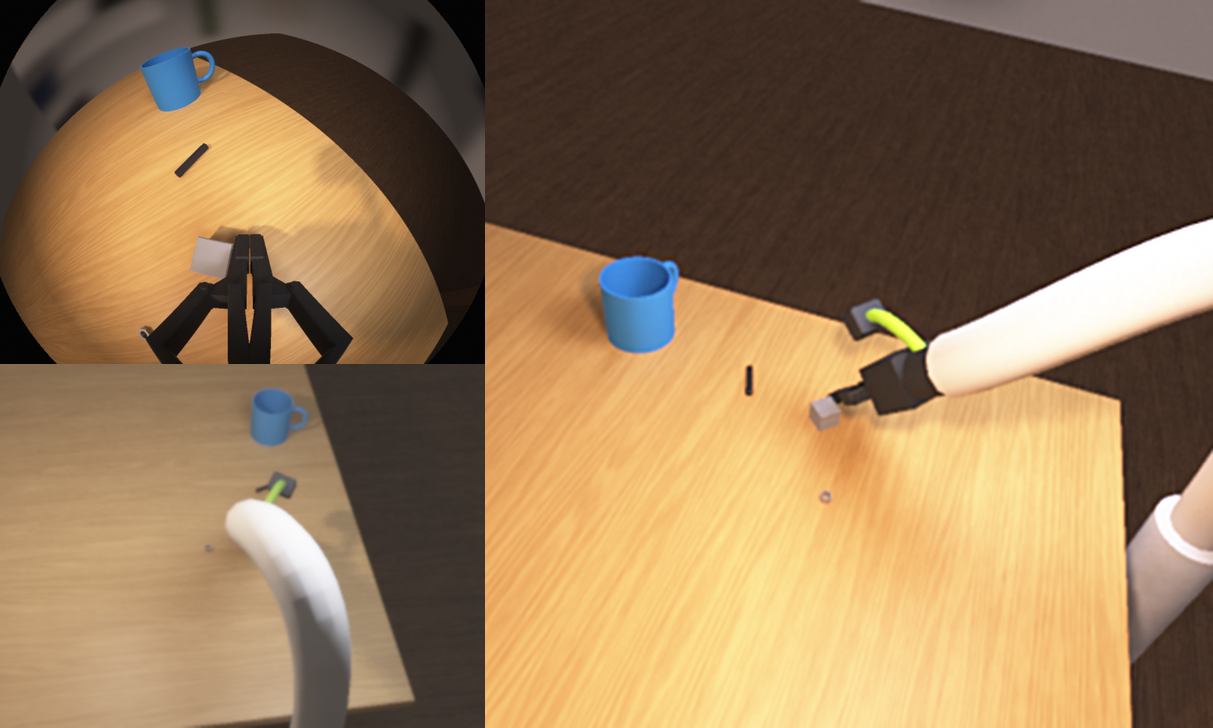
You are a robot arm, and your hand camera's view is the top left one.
From this vantage point, how far off is the spot at <201, 93> (centimeters)? Answer: 26.1 centimetres
If I'm looking through this camera, how far away is the mug at <175, 77> (centimeters)? Answer: 19.2 centimetres
What is the true 3D distance from the block at <212, 258> to the nut at <143, 334> (centimeters)? Answer: 12.2 centimetres
Depth reading at the nut at <143, 334> (centimeters)? Answer: 8.4 centimetres
Tell me whether the block at <212, 258> is closer to the camera than the spot at <387, 166>. (yes/no) Answer: Yes
Is the spot at <177, 84> more distant from the camera than 8.1 centimetres? (yes/no) Answer: Yes
Range to the spot at <65, 206> (centimeters)? Answer: 16.0 centimetres
The spot at <129, 173>: less than 10 centimetres from camera? (yes/no) Answer: No
